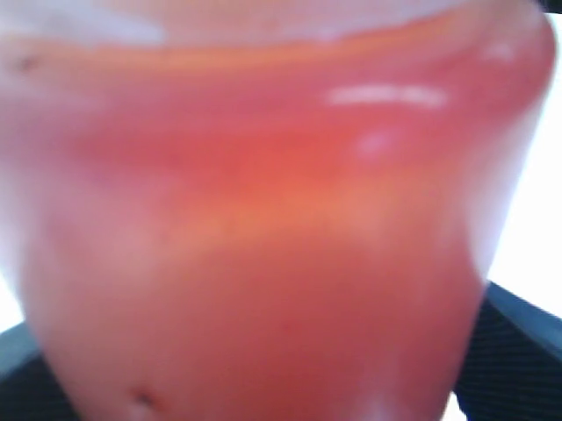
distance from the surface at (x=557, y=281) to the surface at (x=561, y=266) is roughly 1.2 centimetres
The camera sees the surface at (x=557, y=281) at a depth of 19.9 centimetres.
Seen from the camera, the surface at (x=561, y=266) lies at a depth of 20.7 centimetres.
